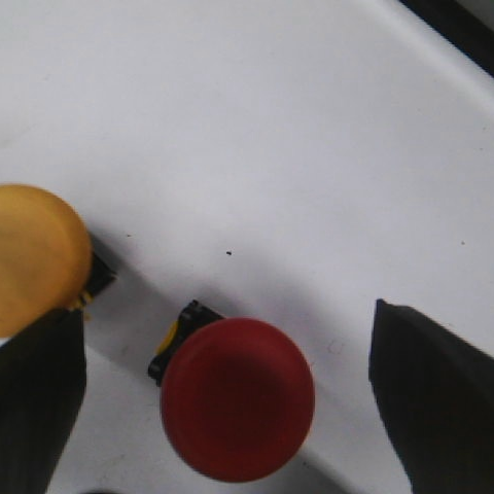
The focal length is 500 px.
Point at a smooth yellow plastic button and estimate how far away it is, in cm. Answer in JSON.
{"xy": [7, 259], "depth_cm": 12.1}
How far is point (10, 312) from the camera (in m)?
0.120
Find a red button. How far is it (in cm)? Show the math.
Position in the image: (239, 396)
Opposite edges: (162, 399), (314, 399)
Size in pixels = 314 - 162 = 152 px
Physical size ~ 3.8 cm
Depth = focal length * physical size / size in pixels = 500 * 3.8 / 152 = 12.5 cm
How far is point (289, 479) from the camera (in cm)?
19.6
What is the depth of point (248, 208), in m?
0.207
